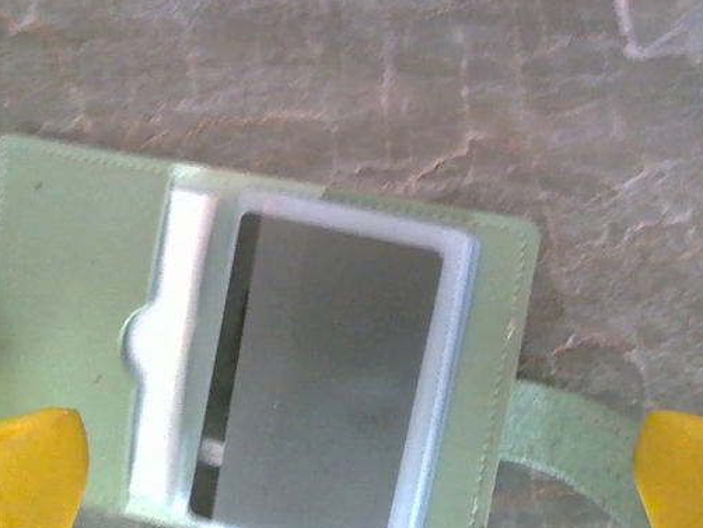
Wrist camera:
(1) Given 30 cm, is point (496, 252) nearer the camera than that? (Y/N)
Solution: Y
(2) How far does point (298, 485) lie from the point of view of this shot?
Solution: 14.9 cm from the camera.
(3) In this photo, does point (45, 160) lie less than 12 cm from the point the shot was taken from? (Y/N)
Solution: N
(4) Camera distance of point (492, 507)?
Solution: 15.0 cm, roughly.
